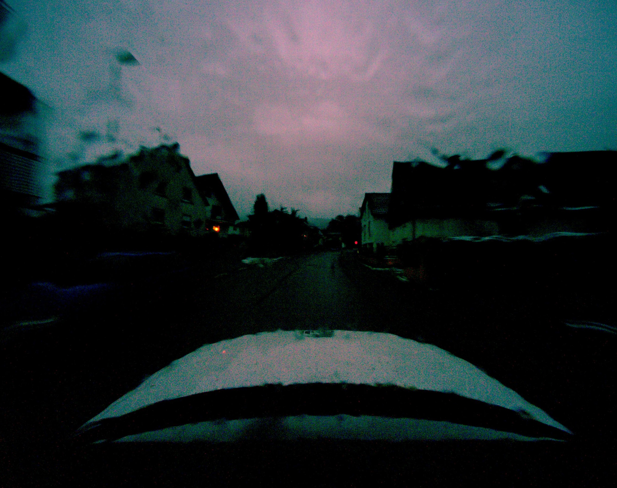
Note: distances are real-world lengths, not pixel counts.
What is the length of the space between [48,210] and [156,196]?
14503 millimetres

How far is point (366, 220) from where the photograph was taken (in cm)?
3259

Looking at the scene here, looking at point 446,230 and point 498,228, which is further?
point 446,230

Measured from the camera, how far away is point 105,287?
3.67 meters

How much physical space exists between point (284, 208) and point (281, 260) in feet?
71.4

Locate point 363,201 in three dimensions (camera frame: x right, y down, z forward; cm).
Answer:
(720, -574, 3303)

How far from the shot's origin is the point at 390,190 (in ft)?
76.8

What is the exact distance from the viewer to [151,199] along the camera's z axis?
62.9ft

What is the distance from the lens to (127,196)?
57.5ft

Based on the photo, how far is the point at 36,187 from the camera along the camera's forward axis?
19.3 feet

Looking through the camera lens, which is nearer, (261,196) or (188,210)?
(188,210)

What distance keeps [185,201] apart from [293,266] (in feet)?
45.1

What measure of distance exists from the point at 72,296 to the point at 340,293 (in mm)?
6054

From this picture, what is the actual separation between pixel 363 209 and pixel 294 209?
53.7 ft

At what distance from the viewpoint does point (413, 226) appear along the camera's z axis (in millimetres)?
17820

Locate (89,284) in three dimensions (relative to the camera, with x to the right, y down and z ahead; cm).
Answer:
(-345, 63, 356)

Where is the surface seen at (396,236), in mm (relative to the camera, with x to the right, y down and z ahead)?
(8218, -552, 22785)

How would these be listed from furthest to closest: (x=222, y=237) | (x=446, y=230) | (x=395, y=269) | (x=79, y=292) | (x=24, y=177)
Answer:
(x=222, y=237), (x=446, y=230), (x=395, y=269), (x=24, y=177), (x=79, y=292)

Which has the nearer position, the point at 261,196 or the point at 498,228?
the point at 498,228

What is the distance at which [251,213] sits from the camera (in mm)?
35769

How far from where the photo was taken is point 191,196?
23112 mm

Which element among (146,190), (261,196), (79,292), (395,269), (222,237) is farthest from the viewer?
(222,237)

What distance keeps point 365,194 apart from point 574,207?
65.2 ft
